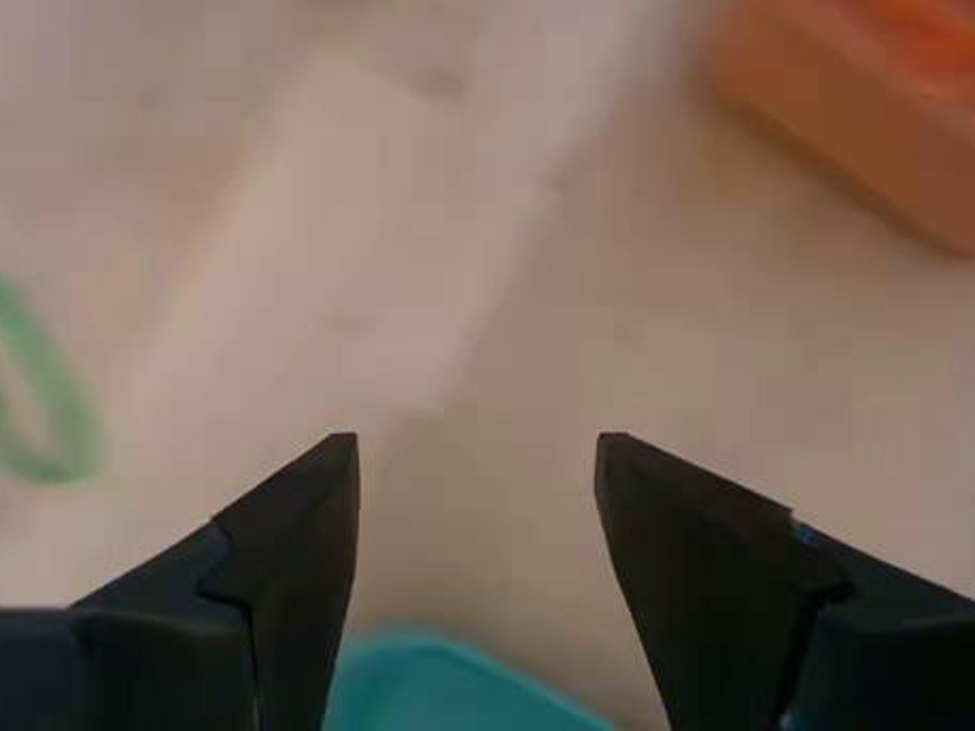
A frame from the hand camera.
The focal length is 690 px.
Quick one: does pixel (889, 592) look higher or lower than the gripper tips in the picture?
lower
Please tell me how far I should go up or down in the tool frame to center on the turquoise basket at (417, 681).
down 11.0 centimeters
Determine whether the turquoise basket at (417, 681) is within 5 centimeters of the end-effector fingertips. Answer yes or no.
no
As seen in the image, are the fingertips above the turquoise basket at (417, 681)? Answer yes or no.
yes
